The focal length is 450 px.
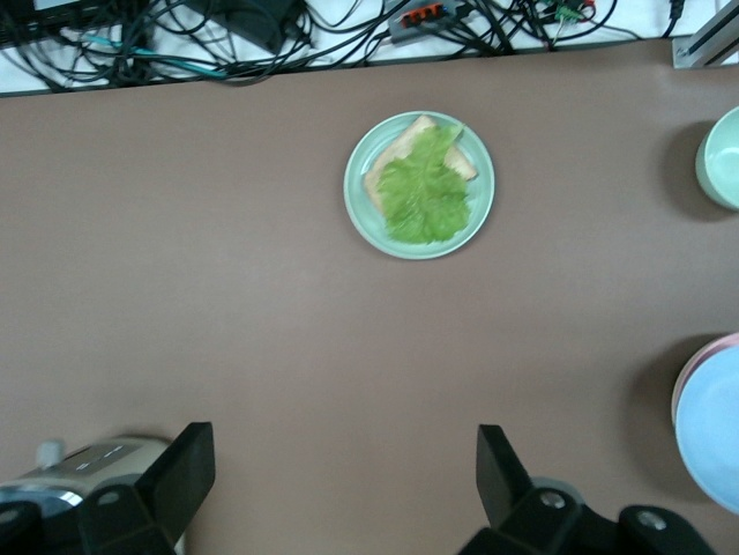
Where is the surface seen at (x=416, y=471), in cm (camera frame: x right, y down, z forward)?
(5.8, 25.5, 60.3)

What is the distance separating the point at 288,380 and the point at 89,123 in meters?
0.490

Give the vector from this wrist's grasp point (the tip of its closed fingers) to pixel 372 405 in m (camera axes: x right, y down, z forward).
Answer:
(0.009, 0.105, 0.448)

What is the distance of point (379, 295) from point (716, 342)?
0.421 metres

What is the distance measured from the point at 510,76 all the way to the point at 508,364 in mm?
393

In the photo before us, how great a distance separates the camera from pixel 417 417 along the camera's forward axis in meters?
0.606

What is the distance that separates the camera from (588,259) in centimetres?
59.3

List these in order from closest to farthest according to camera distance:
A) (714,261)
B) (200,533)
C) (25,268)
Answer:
(714,261) → (200,533) → (25,268)

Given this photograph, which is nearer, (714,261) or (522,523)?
(522,523)

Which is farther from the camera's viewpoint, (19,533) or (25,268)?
(25,268)

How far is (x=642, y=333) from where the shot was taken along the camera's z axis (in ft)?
1.915

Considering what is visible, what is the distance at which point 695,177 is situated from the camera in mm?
583

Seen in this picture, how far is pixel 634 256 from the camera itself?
588 mm

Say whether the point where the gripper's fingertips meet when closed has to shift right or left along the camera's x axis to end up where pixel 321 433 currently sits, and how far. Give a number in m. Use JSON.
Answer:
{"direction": "left", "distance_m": 0.061}

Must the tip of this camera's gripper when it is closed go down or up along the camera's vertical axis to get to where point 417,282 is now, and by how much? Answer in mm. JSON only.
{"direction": "up", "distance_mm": 62}

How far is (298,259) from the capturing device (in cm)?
63.1

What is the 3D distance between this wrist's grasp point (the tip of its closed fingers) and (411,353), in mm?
452

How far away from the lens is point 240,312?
636mm

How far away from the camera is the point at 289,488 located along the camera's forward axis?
61.9 cm

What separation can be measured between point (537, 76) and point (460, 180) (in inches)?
7.54

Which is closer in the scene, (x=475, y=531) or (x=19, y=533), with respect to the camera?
(x=19, y=533)

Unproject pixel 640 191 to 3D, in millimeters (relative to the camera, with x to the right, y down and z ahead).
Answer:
(355, -121, 590)

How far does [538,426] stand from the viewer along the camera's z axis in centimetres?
59.1

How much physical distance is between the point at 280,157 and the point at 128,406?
42.2 cm

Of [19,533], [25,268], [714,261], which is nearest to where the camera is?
[19,533]

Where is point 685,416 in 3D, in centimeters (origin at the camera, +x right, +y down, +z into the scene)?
(38.6, 16.6, 54.8)

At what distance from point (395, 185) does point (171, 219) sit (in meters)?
0.332
